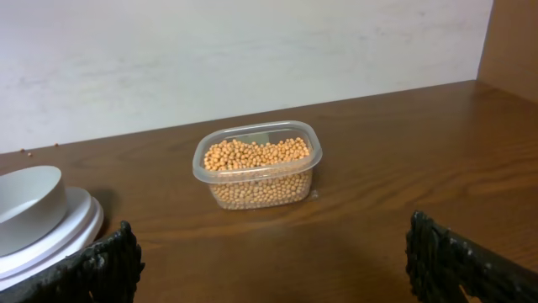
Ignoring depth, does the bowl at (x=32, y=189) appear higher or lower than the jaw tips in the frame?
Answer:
The bowl at (x=32, y=189) is higher in the frame.
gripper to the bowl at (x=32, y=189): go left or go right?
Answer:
The bowl at (x=32, y=189) is positioned to the gripper's left.
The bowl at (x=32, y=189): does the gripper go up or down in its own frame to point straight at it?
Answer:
For pointing at the bowl at (x=32, y=189), the required vertical shift in the end effector's frame is down.
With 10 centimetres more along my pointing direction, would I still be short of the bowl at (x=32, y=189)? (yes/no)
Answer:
yes
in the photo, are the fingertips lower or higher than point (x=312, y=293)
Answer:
In the photo, the fingertips appear higher than point (x=312, y=293).
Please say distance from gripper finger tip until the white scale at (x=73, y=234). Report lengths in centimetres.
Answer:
The distance from the fingertips to the white scale at (x=73, y=234) is 31.6 centimetres.
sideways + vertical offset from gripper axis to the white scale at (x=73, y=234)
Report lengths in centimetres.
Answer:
In the gripper's frame, pointing the fingers straight at the white scale at (x=73, y=234) calls for a shift of 22.3 centimetres to the left and 14.7 centimetres down.
